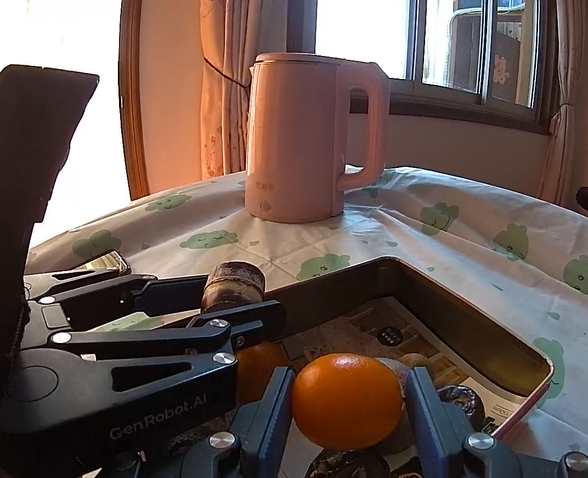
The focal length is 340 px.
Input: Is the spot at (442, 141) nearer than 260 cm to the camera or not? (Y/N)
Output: Y
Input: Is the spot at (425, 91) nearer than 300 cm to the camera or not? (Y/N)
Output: Y
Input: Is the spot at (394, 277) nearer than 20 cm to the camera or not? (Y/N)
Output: N
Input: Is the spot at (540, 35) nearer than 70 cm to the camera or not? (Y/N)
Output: N
